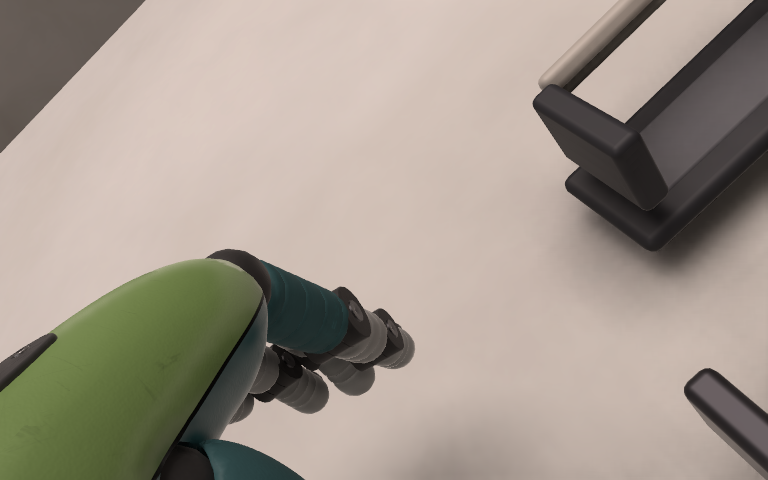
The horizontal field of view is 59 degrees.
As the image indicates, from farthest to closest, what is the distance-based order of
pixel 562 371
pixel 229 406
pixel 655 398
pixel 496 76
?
pixel 496 76
pixel 562 371
pixel 655 398
pixel 229 406

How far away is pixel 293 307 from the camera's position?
153 millimetres

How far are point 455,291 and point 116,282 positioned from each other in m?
0.280

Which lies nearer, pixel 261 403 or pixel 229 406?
pixel 229 406

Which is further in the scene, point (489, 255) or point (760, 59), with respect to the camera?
point (489, 255)

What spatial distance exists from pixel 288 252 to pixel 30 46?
2.687 m

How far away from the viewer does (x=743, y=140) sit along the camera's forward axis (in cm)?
22.7

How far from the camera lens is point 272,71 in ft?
1.639

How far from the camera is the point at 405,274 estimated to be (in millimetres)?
314

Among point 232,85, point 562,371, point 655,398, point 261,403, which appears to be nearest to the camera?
point 655,398

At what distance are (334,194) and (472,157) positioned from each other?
8.7 cm

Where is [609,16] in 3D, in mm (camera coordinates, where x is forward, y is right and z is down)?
(235, 78, -77)

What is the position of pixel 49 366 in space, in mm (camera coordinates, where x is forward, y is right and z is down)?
(96, -47, 18)

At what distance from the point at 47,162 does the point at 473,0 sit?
0.487 meters

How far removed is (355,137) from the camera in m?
0.395

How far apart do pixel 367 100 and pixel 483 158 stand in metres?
0.110

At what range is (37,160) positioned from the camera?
705 mm

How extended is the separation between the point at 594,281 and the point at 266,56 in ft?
1.142

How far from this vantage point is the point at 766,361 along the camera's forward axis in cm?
20.7

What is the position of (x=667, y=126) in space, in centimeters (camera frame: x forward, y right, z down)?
(24.7, 10.2, -4.1)

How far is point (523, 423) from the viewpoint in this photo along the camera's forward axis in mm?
243

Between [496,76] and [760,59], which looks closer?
[760,59]

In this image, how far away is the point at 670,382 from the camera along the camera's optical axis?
8.68 inches
